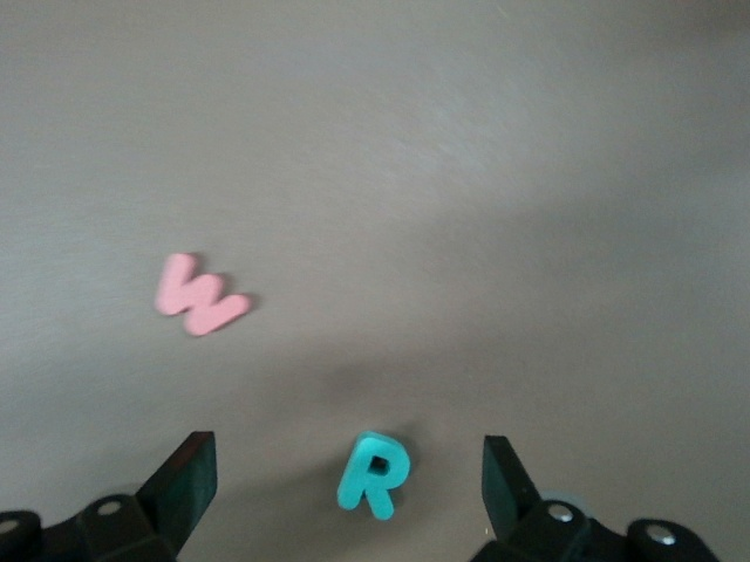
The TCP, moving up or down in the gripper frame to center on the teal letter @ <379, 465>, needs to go 0.02 metres down.
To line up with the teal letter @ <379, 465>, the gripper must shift right.
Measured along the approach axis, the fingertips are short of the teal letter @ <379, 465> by 0.04 metres.
